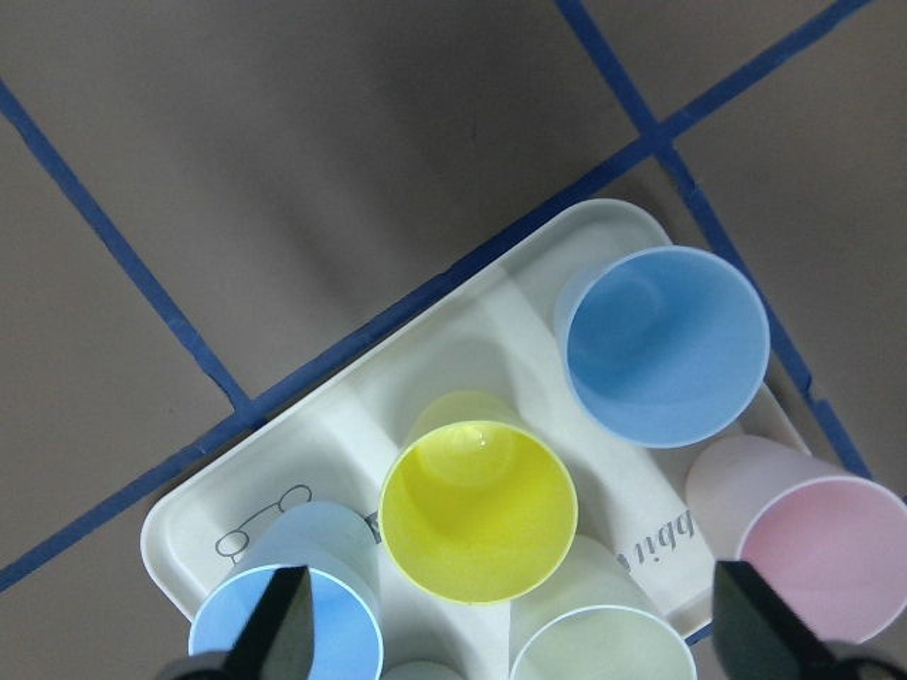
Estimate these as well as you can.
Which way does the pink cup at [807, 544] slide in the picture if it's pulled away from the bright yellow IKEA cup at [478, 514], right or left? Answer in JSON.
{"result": "right"}
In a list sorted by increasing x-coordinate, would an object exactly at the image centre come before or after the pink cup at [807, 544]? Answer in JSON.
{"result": "before"}
